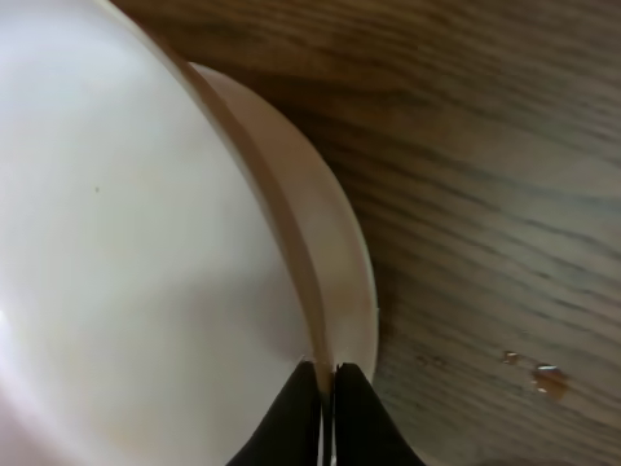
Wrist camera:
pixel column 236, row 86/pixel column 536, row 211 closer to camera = pixel column 536, row 211
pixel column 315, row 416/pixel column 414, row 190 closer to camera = pixel column 315, row 416
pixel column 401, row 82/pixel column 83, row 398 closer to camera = pixel column 83, row 398
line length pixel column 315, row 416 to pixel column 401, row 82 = 0.124 m
